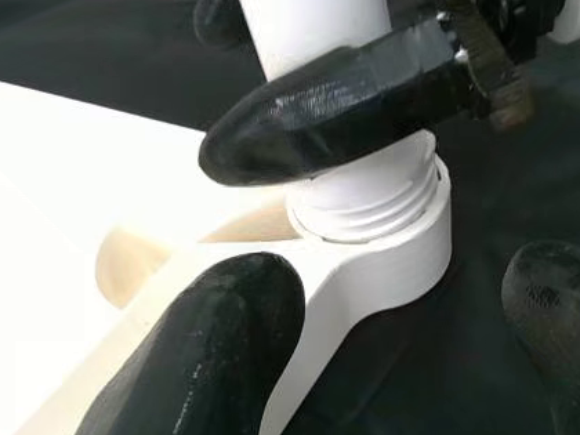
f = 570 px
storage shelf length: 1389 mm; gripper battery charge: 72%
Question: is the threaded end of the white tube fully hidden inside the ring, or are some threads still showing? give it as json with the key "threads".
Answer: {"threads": "some still showing"}

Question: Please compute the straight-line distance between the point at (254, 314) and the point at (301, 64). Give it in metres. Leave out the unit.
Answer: 0.092

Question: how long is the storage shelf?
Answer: the storage shelf is 1389 mm long.

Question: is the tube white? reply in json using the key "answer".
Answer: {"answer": "yes"}

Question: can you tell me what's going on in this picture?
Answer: black robot-style fingers are around a white tube with a threaded end that sits in a round opening on a white plastic-looking part, with a dark surface behind.

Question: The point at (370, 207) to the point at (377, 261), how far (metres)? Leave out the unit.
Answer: 0.020

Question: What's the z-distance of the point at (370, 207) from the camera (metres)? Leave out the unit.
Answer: 0.182

